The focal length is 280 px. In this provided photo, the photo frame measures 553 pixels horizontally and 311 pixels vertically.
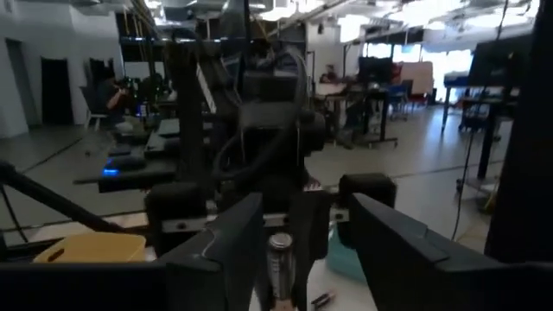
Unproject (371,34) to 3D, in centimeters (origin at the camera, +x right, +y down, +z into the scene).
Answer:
(185.2, -247.7, 561.2)

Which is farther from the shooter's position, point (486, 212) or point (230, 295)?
point (486, 212)

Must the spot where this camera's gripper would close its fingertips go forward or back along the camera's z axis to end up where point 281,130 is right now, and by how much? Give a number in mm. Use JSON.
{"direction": "forward", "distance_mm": 103}

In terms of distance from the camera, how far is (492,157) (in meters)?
3.519

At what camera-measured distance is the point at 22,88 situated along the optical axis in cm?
505.5

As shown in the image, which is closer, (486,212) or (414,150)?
(486,212)

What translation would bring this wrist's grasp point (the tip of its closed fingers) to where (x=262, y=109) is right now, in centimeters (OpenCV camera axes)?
(-2.4, -5.7, 11.9)

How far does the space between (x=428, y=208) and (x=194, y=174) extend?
2.605m

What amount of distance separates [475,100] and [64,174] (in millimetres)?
4581

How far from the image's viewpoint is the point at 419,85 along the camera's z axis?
5269 millimetres

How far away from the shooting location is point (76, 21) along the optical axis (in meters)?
5.162

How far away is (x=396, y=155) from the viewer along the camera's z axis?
170.46 inches

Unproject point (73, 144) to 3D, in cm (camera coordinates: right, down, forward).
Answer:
(-333.6, -20.5, 451.7)

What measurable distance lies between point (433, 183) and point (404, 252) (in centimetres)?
357.0

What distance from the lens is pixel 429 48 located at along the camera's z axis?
545.7 centimetres

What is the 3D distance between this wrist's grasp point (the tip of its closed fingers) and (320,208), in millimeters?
92

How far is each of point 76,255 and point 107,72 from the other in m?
5.931

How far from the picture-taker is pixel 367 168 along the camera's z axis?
147.56 inches

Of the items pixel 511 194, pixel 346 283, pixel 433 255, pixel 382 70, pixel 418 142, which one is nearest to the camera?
pixel 433 255

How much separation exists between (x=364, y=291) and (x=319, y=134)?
36.1cm

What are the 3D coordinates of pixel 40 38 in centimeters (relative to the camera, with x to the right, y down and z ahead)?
(-440.6, -219.3, 512.3)

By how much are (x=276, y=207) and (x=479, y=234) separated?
252.8cm

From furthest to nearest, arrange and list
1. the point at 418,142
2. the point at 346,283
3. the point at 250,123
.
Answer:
the point at 418,142, the point at 346,283, the point at 250,123

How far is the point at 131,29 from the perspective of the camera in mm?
5253

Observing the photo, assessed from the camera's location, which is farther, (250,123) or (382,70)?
(382,70)

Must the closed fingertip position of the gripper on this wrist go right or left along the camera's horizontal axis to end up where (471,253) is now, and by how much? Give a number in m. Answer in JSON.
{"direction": "right", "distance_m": 0.032}

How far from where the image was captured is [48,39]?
16.879ft
